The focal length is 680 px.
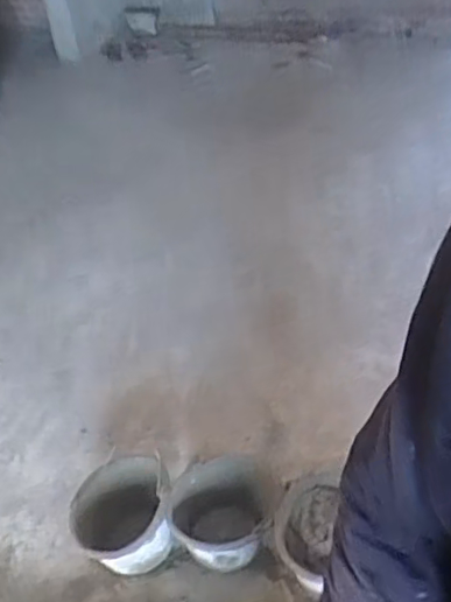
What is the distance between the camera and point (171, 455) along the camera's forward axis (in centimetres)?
175.5

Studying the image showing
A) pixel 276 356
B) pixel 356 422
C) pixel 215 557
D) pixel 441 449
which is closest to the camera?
pixel 441 449

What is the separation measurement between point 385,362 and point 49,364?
1.026m

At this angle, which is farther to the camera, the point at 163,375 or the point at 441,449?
the point at 163,375

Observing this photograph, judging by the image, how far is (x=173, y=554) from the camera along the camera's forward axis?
1.552 m

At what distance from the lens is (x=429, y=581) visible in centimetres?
40.5

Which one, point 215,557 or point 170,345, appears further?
point 170,345

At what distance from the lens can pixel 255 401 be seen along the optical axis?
190.2 cm

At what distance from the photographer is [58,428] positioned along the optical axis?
1.934 m

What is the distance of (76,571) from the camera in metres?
1.581

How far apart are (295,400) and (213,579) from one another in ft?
1.831

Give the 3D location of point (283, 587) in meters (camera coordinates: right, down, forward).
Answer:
(0.127, 0.624, 1.465)

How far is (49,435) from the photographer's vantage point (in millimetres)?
1917

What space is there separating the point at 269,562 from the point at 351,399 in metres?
0.515

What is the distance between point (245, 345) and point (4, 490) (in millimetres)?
804

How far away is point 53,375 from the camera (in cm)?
209.8

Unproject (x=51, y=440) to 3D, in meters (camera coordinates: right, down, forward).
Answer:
(-0.479, 0.388, 1.911)

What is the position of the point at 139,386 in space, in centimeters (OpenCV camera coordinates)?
(-25.7, 25.8, 205.1)

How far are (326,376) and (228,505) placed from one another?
1.842 feet

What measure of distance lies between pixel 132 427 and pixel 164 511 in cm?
48.0

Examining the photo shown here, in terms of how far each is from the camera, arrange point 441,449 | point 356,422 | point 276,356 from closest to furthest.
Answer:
point 441,449, point 356,422, point 276,356

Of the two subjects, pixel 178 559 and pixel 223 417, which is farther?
pixel 223 417

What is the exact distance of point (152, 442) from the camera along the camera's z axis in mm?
1775
